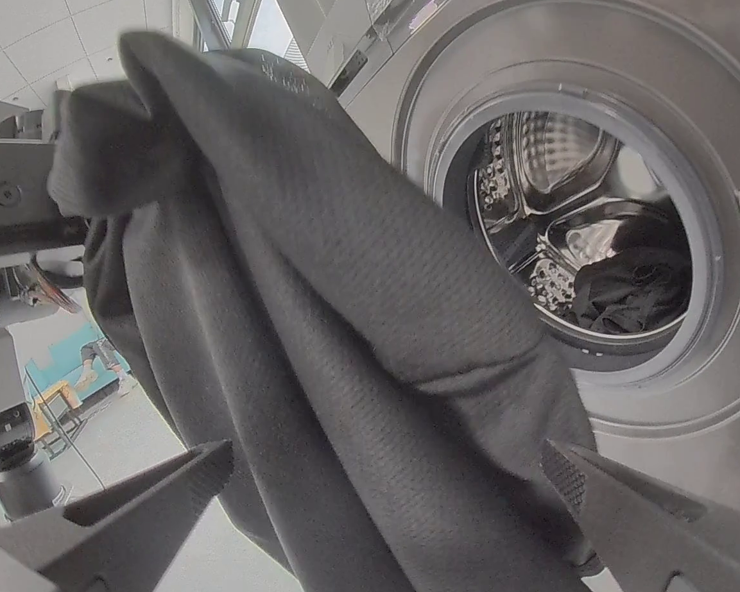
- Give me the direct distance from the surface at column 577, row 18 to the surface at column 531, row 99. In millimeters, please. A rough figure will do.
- 72 millimeters
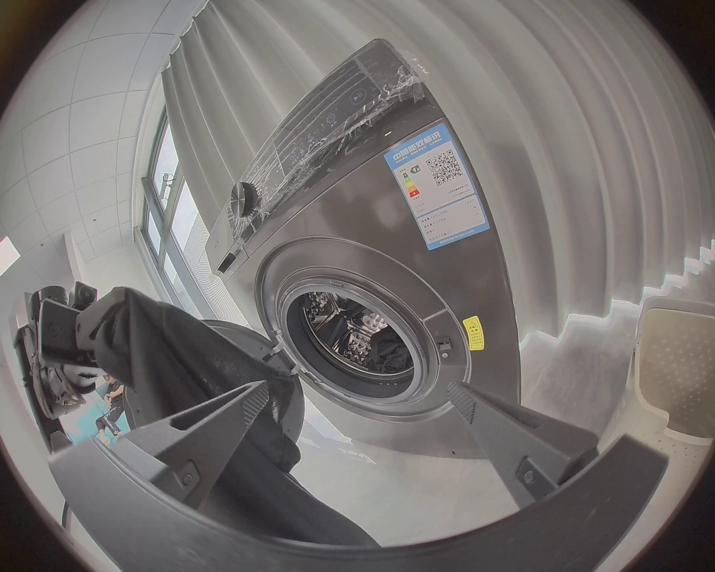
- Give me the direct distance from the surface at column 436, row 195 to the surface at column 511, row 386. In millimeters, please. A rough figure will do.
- 292 millimeters
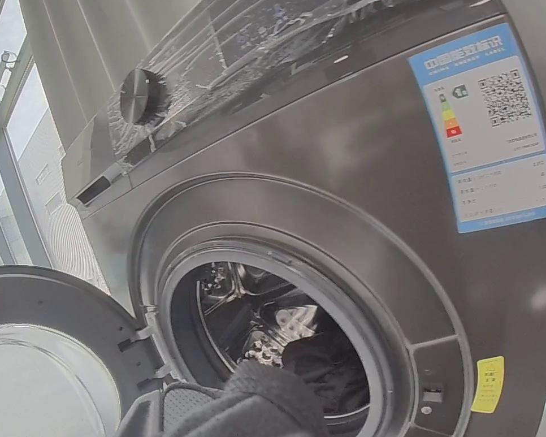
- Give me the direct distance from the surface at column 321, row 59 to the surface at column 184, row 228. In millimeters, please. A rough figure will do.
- 217 millimeters
